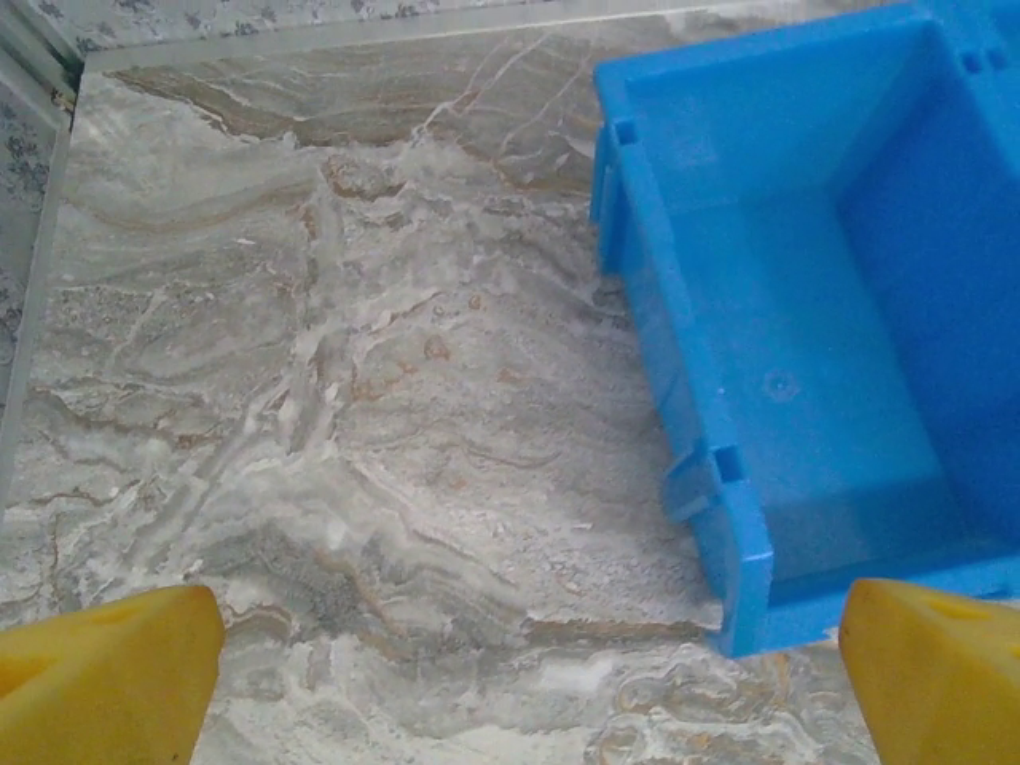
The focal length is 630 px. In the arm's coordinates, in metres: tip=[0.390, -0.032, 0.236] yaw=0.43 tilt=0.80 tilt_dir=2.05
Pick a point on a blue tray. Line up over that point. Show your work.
Blue tray: pixel (805, 198)
Going straight down, the gripper lands at: (552, 613)
Gap right in the picture ≈ 0.149 m
Gap up in the picture ≈ 0.221 m
Picture right, in the arm's axes = (cos(yaw), sin(yaw)) = (cos(0.43), sin(0.43)) = (0.909, 0.417)
Picture up, in the arm's axes = (-sin(yaw), cos(yaw)) = (-0.417, 0.909)
Move = gap right * picture right + gap up * picture up = 0.149 * (0.909, 0.417) + 0.221 * (-0.417, 0.909) = (0.043, 0.263) m
Goal = tip + move = (0.390, -0.032) + (0.043, 0.263) = (0.433, 0.231) m
Distance to move = sqrt(0.043^2 + 0.263^2) = 0.266 m
Lined up before the move (within 0.02 m)? 0.266 >= 0.02, so no
